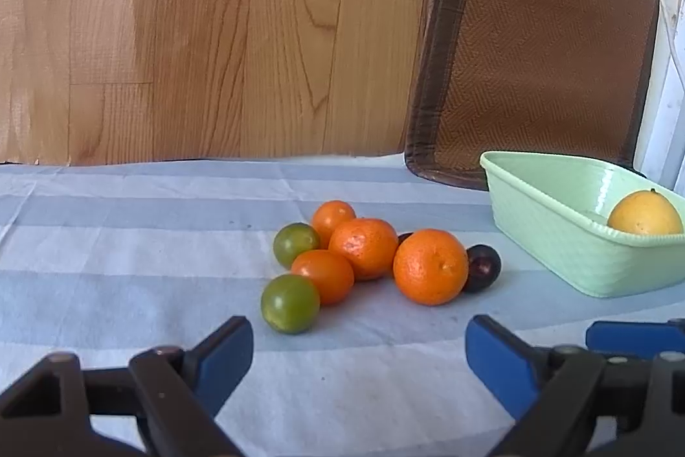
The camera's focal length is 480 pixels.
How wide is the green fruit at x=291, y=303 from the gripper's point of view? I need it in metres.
approx. 0.027 m

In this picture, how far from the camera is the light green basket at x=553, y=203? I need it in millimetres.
approx. 289 mm

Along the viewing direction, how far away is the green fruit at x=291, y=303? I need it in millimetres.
approx. 214 mm

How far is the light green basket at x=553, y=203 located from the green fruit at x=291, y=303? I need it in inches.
approx. 6.9 in

